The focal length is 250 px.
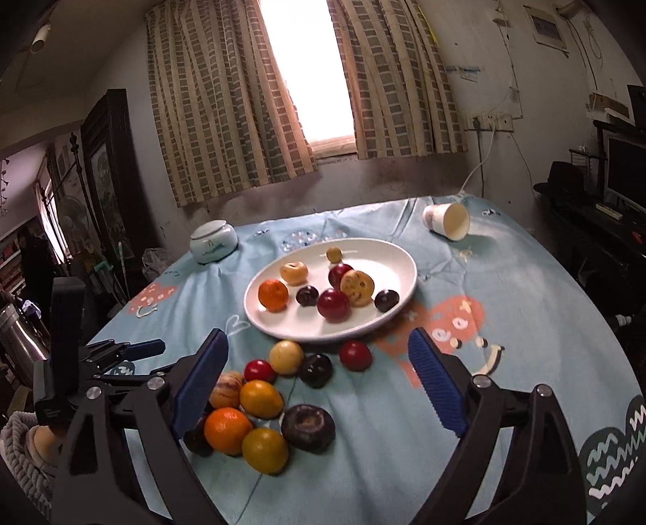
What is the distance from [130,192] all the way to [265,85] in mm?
1158

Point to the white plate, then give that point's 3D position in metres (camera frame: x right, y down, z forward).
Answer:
(400, 259), at (0.125, -0.008, 0.372)

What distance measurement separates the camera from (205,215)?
1372 millimetres

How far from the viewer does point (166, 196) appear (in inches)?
54.11

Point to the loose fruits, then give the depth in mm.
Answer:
(263, 400), 201 mm

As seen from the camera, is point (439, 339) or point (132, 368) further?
point (132, 368)

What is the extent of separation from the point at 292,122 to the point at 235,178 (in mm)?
374

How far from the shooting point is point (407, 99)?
73.9 centimetres

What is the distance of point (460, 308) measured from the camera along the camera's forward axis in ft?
0.880

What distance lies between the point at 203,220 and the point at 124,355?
1.351 meters

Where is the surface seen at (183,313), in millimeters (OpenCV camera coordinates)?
(-256, 94, 411)

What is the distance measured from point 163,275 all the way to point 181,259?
0.094 meters

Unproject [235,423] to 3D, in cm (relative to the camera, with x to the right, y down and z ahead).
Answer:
(-7.3, 13.8, 17.3)

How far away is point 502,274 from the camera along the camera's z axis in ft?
0.932

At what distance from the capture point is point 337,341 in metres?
0.260

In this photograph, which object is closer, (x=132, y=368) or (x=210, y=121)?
(x=132, y=368)

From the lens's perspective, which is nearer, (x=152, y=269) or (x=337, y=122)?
(x=337, y=122)

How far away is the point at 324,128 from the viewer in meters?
1.026

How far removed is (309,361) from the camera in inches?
9.36
